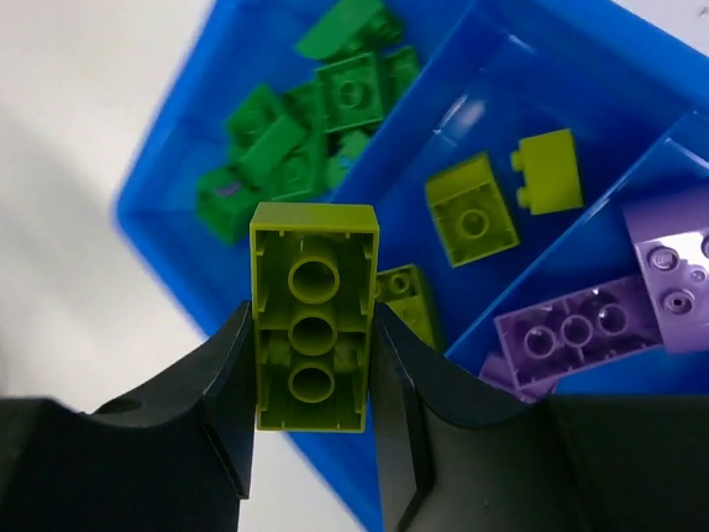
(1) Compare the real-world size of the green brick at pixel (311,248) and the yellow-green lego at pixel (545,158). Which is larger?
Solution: The green brick.
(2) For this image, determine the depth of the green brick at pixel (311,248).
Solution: 12.2 cm.
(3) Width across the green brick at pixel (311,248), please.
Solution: 3.1 cm.
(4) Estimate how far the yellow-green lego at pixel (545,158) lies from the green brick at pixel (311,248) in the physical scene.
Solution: 12.4 cm.
